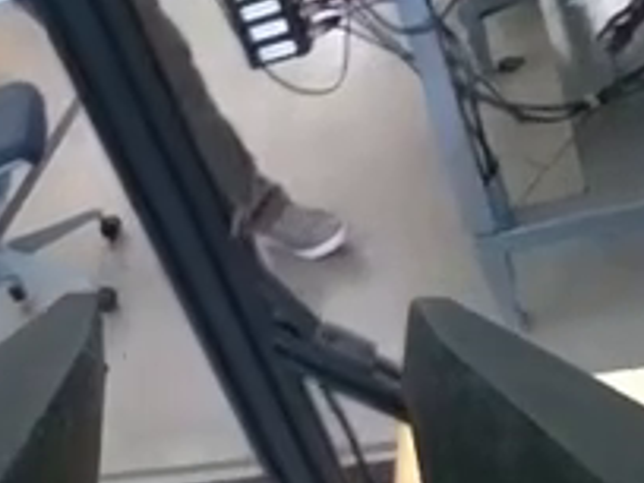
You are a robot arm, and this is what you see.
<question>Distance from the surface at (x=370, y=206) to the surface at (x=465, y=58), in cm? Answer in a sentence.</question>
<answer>The surface at (x=465, y=58) and the surface at (x=370, y=206) are 79.7 centimeters apart.</answer>
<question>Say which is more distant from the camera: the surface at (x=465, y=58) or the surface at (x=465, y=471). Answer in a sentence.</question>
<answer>Between the surface at (x=465, y=58) and the surface at (x=465, y=471), the more distant from the lens is the surface at (x=465, y=58).</answer>
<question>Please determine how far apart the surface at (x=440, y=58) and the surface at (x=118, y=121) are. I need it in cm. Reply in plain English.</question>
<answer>Straight-line distance, the surface at (x=440, y=58) to the surface at (x=118, y=121): 138.8 centimeters.</answer>
